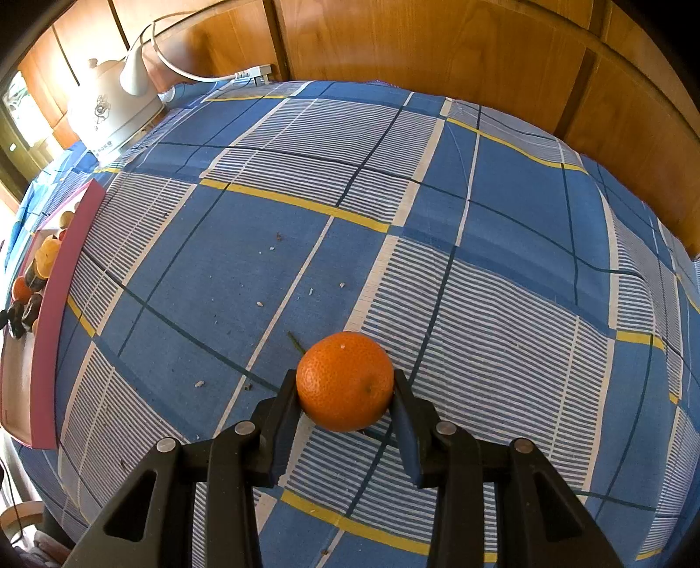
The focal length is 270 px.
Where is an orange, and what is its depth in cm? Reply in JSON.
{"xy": [346, 373], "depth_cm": 9.6}
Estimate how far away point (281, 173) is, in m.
0.184
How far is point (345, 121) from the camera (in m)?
0.207
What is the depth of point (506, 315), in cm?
13.1
